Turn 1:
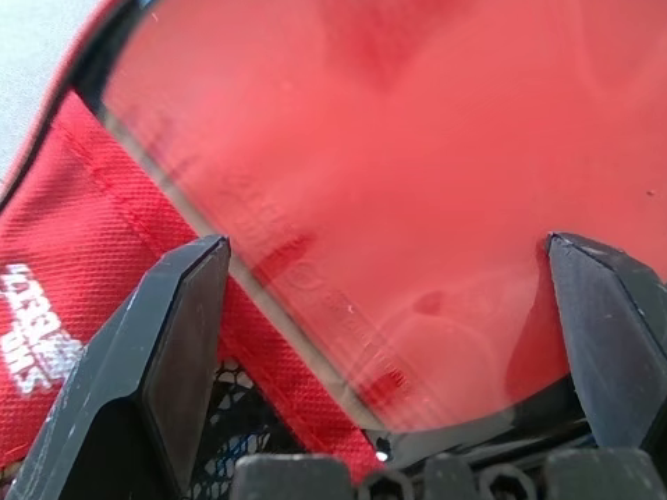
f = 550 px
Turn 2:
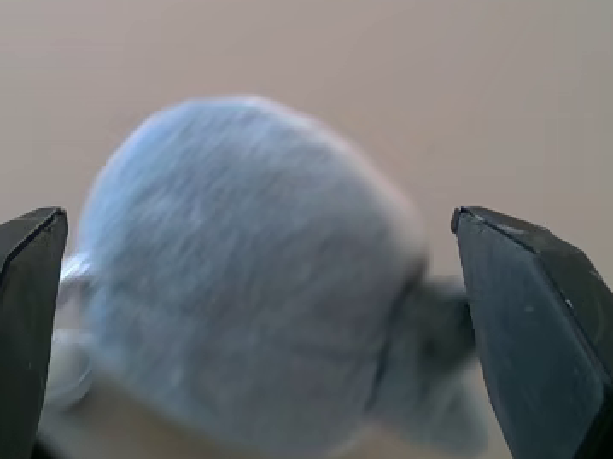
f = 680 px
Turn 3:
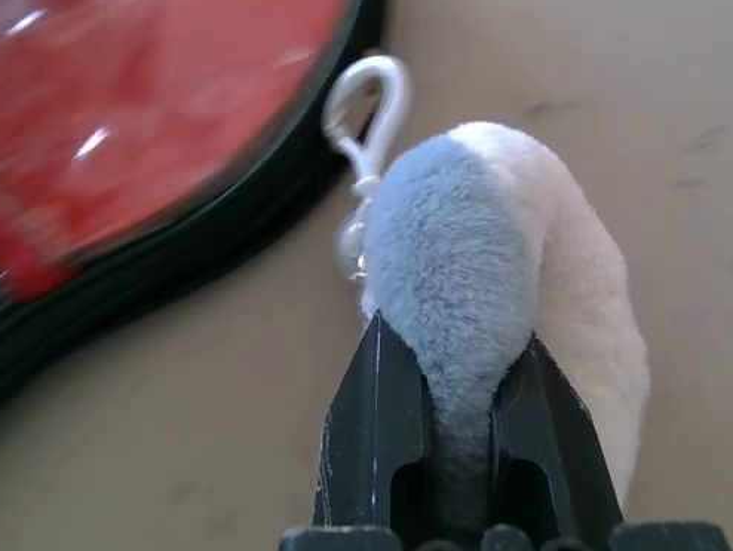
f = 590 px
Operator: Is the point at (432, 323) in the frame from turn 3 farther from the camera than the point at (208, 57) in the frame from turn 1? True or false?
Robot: false
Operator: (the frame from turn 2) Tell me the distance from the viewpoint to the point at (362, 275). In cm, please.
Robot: ~13.1 cm
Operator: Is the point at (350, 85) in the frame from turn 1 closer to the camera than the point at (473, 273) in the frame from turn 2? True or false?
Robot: false
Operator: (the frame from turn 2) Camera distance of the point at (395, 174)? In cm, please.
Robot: ~23.8 cm
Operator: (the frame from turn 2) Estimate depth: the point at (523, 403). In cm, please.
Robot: ~10.1 cm
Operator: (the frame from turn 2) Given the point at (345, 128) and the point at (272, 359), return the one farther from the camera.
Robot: the point at (345, 128)
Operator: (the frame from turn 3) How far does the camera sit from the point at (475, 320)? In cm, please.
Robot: ~9.3 cm
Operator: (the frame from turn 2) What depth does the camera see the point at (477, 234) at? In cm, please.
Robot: ~12.0 cm
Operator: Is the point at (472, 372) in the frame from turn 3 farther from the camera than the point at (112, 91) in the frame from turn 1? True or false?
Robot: false
